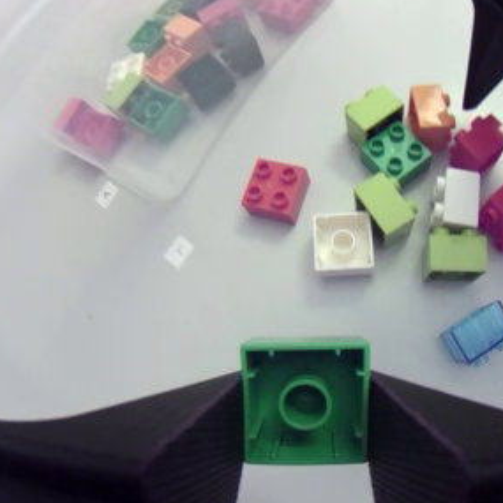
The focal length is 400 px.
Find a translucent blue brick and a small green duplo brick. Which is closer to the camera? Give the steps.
Translucent blue brick: pixel (480, 336), depth ≈ 18.5 cm
Small green duplo brick: pixel (394, 152), depth ≈ 22.2 cm
Comparison: 18.5 < 22.2
Answer: translucent blue brick
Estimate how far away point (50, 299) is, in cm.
26.6
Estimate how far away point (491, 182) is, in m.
0.23
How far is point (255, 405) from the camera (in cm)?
9.9
